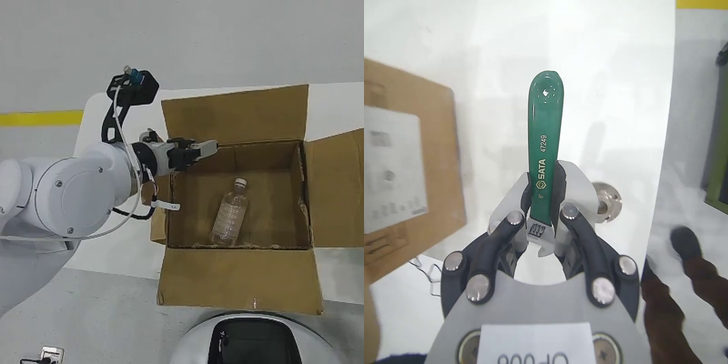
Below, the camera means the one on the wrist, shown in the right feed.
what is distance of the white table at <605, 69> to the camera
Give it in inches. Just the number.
7.5
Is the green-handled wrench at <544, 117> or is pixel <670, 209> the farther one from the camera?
pixel <670, 209>
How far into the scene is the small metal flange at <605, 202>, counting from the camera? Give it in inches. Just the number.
8.1
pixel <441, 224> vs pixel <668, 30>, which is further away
pixel <441, 224>
